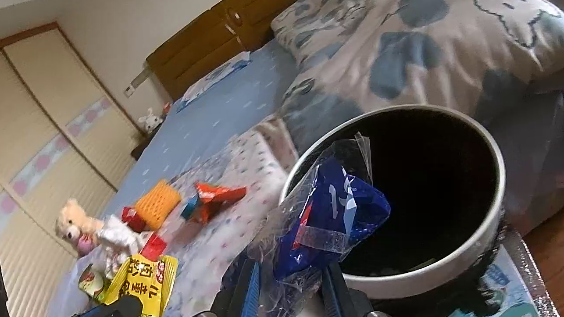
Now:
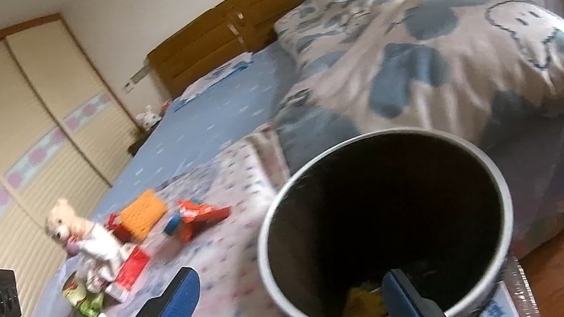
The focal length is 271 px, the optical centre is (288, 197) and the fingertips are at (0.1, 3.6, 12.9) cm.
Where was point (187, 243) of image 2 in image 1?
[205, 225]
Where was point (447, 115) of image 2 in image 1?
[442, 93]
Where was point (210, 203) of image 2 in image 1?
[225, 186]
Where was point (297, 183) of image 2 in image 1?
[309, 158]
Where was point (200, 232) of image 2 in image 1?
[216, 213]
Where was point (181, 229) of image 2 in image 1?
[198, 212]
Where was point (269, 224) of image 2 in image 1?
[285, 198]
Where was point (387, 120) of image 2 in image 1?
[387, 100]
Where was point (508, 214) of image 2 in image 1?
[502, 177]
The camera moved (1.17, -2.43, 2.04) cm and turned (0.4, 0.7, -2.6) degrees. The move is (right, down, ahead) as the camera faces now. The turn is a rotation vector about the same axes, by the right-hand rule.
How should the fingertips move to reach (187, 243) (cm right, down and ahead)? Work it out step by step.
Same point in image 1: (205, 225)
Lens distortion: too large to triangulate
Estimated depth ≈ 32.4 cm
Right of the camera ≈ -12.8 cm
Down from the camera ≈ 5.9 cm
From the fingertips = (right, down, depth) - fingertips = (-12.8, 5.9, 32.4) - (0.1, 3.6, 12.9) = (-12.9, 2.3, 19.5) cm
Would closing now pinch that exact spot? no
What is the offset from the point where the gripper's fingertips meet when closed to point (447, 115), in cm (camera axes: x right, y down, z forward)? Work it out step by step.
Same point in image 1: (442, 93)
Lens distortion: too large to triangulate
Estimated depth ≈ 26.0 cm
Right of the camera ≈ 18.0 cm
Down from the camera ≈ -9.4 cm
From the fingertips = (right, down, depth) - fingertips = (18.0, -9.4, 26.0) - (0.1, 3.6, 12.9) = (17.9, -13.0, 13.1) cm
Would closing now pinch that exact spot? no
